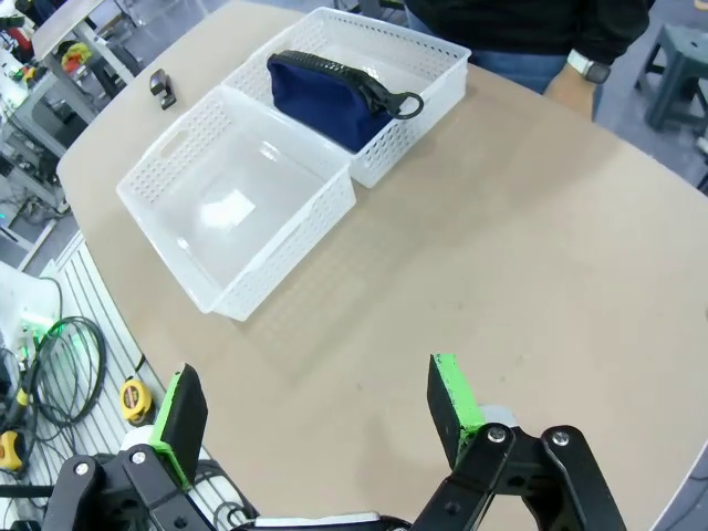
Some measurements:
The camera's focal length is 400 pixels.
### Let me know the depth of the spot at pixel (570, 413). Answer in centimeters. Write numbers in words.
thirty-two centimetres

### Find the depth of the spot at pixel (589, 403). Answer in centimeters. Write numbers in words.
thirty-two centimetres

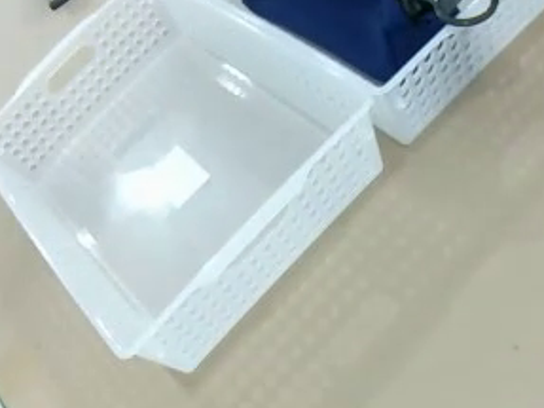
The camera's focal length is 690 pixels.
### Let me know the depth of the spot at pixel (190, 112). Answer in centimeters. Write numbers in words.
fifty-seven centimetres

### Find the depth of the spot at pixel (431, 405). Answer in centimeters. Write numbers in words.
thirty-eight centimetres

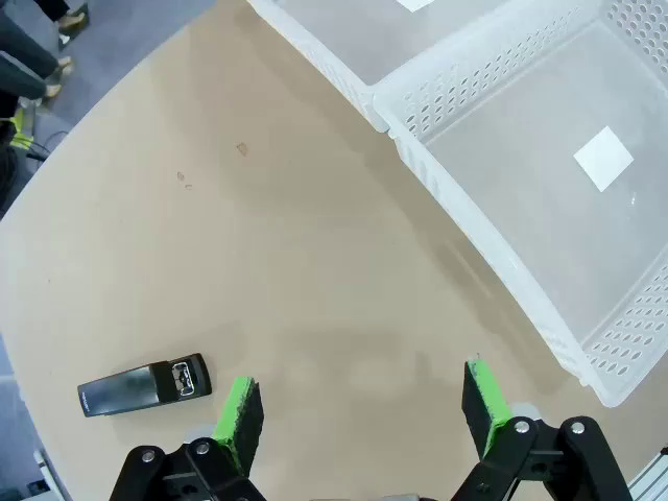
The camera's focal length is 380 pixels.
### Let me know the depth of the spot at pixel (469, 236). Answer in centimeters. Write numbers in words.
twenty-five centimetres

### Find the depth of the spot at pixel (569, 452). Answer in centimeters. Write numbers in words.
eight centimetres

